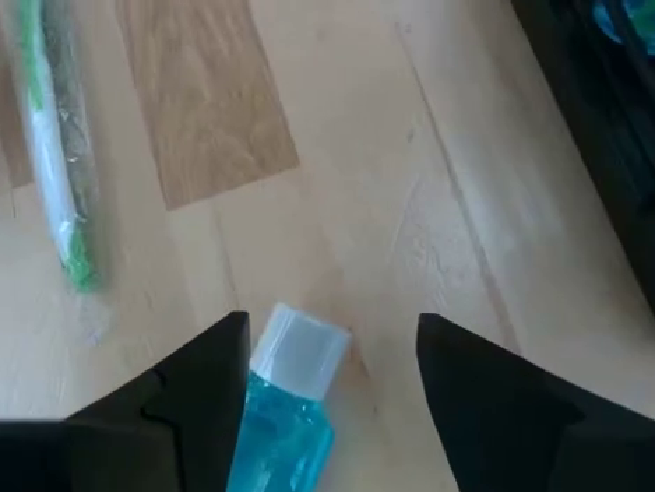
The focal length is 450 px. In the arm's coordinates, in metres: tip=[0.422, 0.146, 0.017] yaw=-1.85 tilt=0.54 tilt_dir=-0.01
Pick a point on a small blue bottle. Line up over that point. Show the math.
Small blue bottle: pixel (284, 399)
Where the gripper would land: (339, 329)
Gap right in the image ~ -0.015 m
Gap up in the image ~ -0.019 m
Image right, in the arm's axes = (cos(yaw), sin(yaw)) = (cos(-1.85), sin(-1.85)) = (-0.276, -0.961)
Image up, in the arm's axes = (-sin(yaw), cos(yaw)) = (0.961, -0.276)
Move = gap right * image right + gap up * image up = -0.015 * (-0.276, -0.961) + (-0.019) * (0.961, -0.276) = (-0.014, 0.020) m
Target = tip + move = (0.422, 0.146) + (-0.014, 0.020) = (0.408, 0.166) m
Length of the move = sqrt((-0.014)**2 + 0.020**2) = 0.024 m
Lined up to begin with (within 0.02 m)? 0.024 >= 0.02, so no
